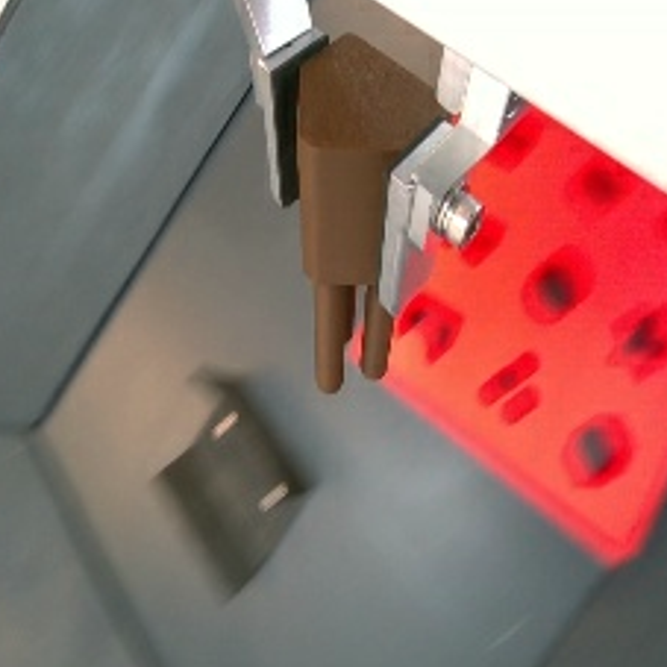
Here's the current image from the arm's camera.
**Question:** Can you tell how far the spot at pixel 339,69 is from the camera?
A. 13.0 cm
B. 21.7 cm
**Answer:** A. 13.0 cm

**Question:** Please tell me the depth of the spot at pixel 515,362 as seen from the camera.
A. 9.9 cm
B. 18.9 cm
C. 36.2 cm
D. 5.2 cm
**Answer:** C. 36.2 cm

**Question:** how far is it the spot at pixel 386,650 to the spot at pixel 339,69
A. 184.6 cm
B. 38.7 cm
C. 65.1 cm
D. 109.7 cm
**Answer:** B. 38.7 cm

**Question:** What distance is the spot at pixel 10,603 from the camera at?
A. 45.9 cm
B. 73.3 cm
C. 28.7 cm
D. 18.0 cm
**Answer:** A. 45.9 cm

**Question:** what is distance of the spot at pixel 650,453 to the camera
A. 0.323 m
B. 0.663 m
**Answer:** A. 0.323 m

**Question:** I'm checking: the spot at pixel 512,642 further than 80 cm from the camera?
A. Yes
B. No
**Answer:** B. No

